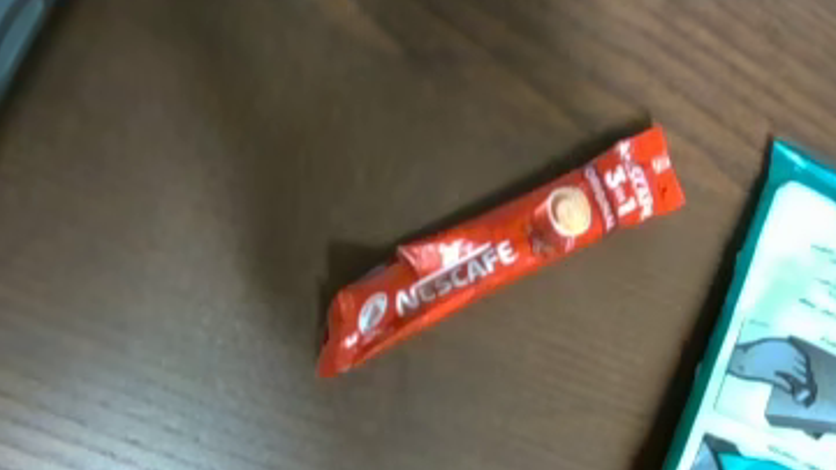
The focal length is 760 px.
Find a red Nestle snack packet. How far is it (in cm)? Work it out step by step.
Pixel: (445, 267)
Edges: (475, 220), (506, 283)
Apparent size = sqrt((506 - 475)^2 + (283 - 220)^2) = 70 px
Physical size ≈ 2.5 cm
Depth = focal length * physical size / apparent size = 760 * 2.5 / 70 = 27.1 cm
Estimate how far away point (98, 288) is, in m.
0.243
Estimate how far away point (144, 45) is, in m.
0.250
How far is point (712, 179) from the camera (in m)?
0.314
